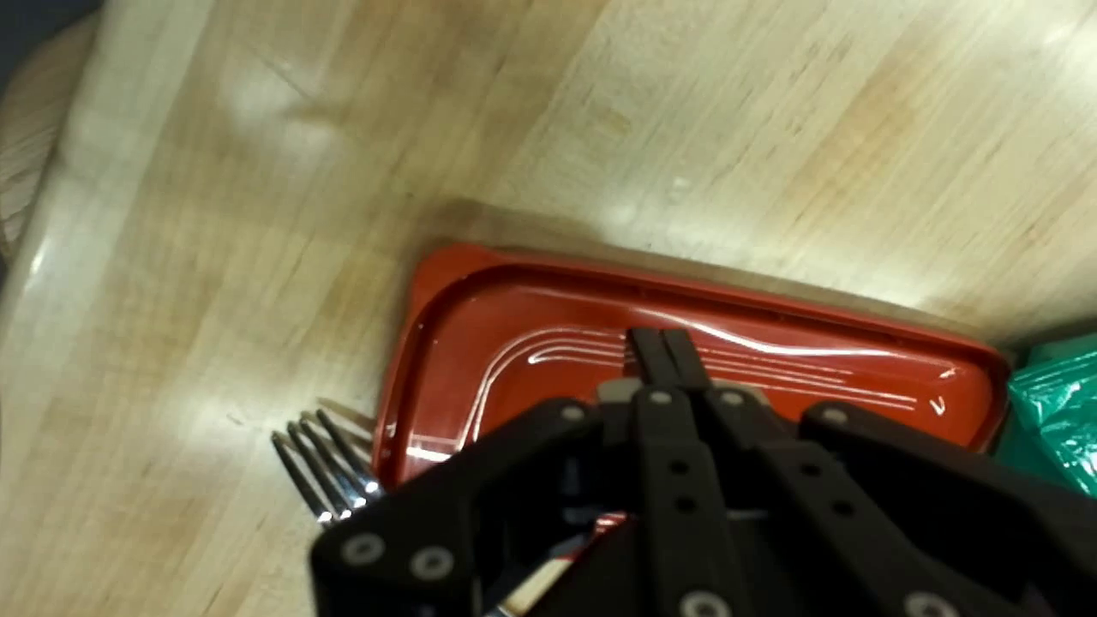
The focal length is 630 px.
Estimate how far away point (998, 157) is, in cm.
20.4
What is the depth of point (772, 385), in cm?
22.0
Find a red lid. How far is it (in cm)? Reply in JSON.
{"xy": [519, 318], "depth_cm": 19.1}
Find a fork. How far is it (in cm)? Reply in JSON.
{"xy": [348, 482], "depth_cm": 21.1}
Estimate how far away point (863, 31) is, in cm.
17.6
